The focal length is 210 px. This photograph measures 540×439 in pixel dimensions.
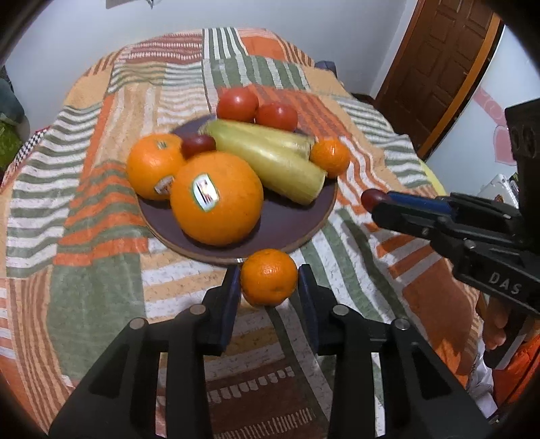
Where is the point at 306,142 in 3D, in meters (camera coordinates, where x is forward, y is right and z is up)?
(0.182, 0.033, 0.070)

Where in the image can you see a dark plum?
(197, 144)

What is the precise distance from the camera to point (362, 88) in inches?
65.54

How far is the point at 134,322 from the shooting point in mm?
61

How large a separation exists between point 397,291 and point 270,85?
384 mm

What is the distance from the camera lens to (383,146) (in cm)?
26.9

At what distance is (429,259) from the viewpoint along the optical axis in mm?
174

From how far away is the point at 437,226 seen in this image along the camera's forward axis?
0.285 feet

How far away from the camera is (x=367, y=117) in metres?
0.33

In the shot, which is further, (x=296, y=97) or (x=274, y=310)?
(x=296, y=97)

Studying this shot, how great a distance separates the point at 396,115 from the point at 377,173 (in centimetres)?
196.4

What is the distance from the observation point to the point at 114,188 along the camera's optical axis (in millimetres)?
154

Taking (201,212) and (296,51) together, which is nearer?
(201,212)

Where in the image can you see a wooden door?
(435, 68)

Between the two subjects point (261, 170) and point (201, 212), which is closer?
point (201, 212)

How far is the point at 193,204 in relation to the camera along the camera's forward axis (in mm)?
115

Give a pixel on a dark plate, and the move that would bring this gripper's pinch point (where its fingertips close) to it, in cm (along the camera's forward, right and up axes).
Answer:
[290,220], offset (4.2, 1.7, 3.3)

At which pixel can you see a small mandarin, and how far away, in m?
(269, 277), 0.106 m

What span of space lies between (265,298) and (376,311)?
0.307 feet

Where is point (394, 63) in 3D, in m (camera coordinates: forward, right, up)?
(1.300, 1.179, 1.468)

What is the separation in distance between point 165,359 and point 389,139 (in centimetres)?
41.5
